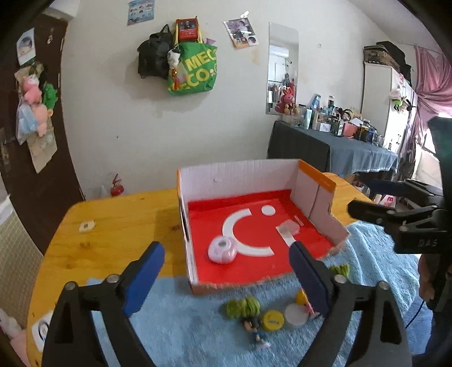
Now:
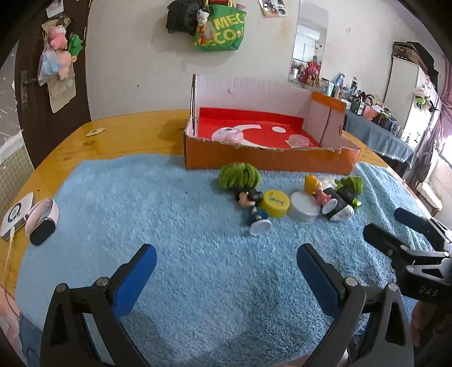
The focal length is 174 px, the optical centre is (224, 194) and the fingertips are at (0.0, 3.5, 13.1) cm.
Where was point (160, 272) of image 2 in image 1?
out of view
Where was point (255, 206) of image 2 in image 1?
[258, 331]
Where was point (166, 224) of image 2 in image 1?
[195, 353]
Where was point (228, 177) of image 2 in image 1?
[234, 313]
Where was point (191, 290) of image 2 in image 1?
out of view
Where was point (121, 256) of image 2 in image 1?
out of view
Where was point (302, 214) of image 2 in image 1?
[294, 325]
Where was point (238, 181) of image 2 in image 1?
[242, 314]
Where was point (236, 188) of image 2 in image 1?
[241, 317]
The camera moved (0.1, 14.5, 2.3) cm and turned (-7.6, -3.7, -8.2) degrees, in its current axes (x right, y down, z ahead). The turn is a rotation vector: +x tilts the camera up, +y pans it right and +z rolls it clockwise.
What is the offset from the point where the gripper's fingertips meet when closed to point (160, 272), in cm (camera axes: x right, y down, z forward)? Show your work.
Match in image 1: out of view, so can't triangulate
Depth by eye ≈ 12.0 cm
Right of the camera ≈ -5.1 cm
Down from the camera ≈ 6.2 cm
Offset = (right, down, depth) - fingertips = (-5.1, 6.2, 12.0) - (0.0, 3.5, 13.1) = (-5.1, 2.7, -1.1) cm
If I closed now, would that point be between the fingertips? no
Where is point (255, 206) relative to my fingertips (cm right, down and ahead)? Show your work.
Match in image 1: (258, 331)
Lens distortion: too large to triangulate
Depth by eye ≈ 17.1 cm
Right of the camera = (x - centre x) · depth / focal length = (255 - 224) · 17.1 / 174 = 3.0 cm
Down from the camera = (y - centre y) · depth / focal length = (206 - 194) · 17.1 / 174 = 1.2 cm
Offset = (right, down, depth) - fingertips = (3.0, 1.2, 17.1) - (0.0, 3.5, 13.1) = (3.0, -2.3, 4.0) cm
If I closed now, would that point be between the fingertips? no
